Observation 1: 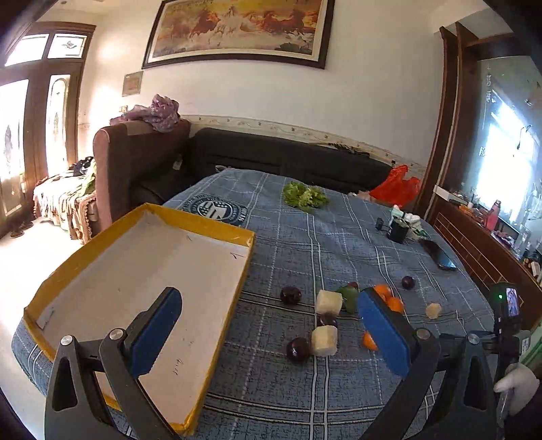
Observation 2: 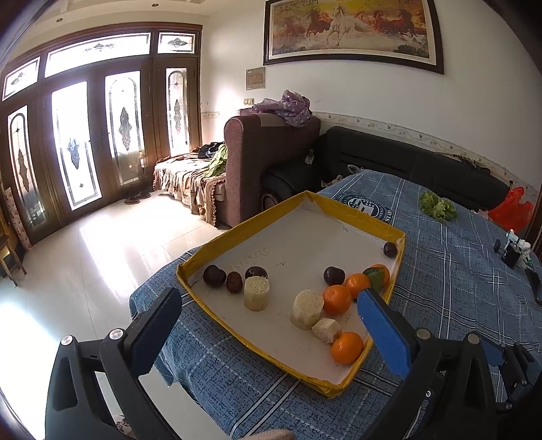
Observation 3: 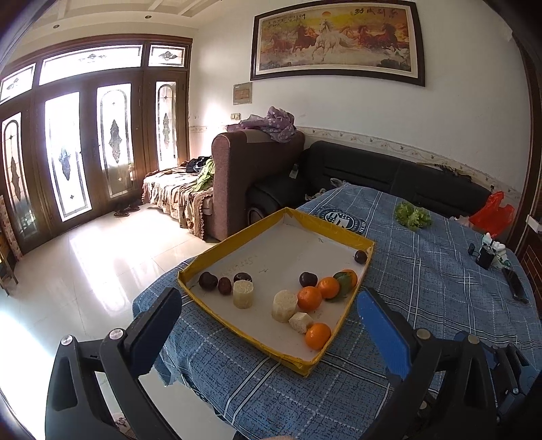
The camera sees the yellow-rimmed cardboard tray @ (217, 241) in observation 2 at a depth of 0.28 m.
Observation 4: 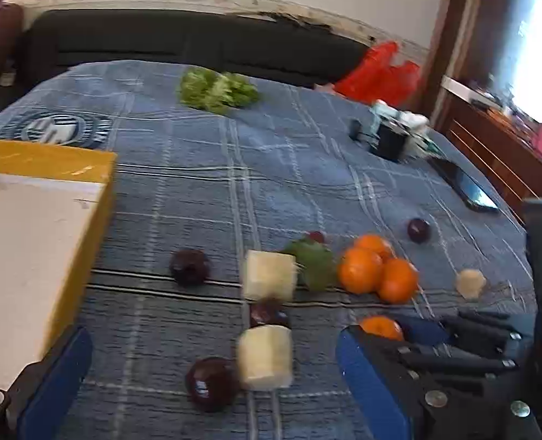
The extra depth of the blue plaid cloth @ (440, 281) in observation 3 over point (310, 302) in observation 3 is 0.05 m.
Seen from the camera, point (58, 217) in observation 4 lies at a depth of 0.23 m.
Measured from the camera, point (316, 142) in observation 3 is 1.77 m away.
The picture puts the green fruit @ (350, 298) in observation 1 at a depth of 0.28 m.
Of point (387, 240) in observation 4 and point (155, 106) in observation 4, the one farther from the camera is point (155, 106) in observation 4.
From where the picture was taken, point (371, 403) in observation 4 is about 0.09 m away.
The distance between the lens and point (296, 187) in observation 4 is 0.36 m.
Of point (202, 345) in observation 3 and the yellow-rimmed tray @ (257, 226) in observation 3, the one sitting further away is the yellow-rimmed tray @ (257, 226) in observation 3.
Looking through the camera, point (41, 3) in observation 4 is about 1.19 m away.
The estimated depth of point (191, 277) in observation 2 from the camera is 0.25 m.
